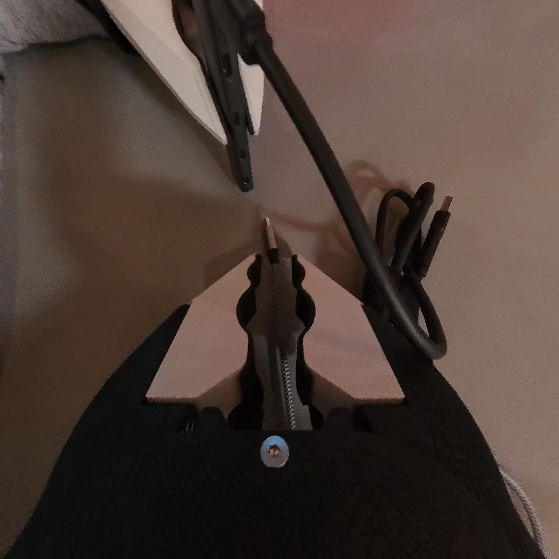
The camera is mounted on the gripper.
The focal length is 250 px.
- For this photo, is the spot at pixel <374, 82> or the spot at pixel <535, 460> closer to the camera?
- the spot at pixel <535, 460>
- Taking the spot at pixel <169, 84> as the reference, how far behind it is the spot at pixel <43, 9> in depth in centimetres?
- 6.3 cm
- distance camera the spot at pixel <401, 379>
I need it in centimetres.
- 6.9 cm
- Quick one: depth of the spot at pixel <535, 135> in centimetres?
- 18.2 cm
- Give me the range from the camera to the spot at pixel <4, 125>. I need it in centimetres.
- 17.0 cm
